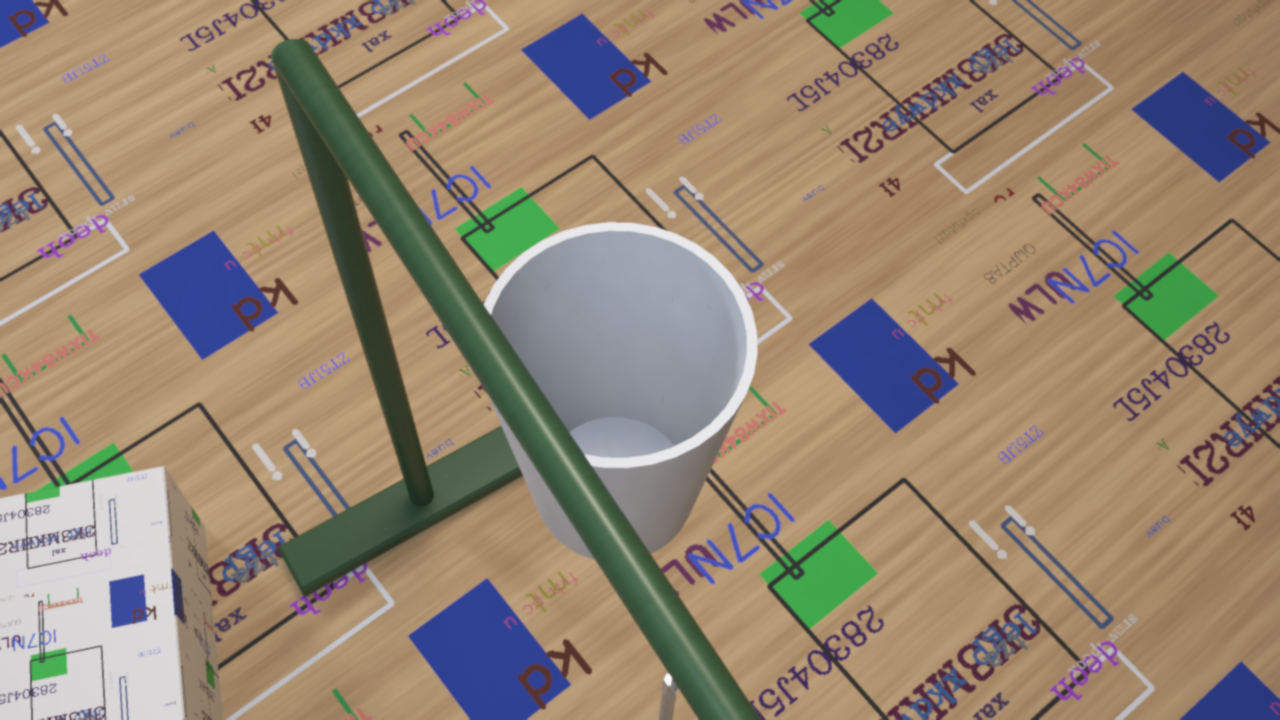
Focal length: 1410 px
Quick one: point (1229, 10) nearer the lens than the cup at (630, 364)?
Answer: No.
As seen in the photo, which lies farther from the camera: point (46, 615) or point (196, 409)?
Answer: I think point (196, 409).
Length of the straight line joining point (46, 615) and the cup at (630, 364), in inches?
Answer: The distance is about 13.6 in.
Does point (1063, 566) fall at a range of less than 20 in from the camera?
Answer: No.
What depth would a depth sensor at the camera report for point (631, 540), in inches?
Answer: The depth is 14.6 in.
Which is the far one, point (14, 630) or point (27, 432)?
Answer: Point (27, 432), I'd say.
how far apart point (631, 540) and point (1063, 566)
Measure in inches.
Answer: Looks like 18.5 in.
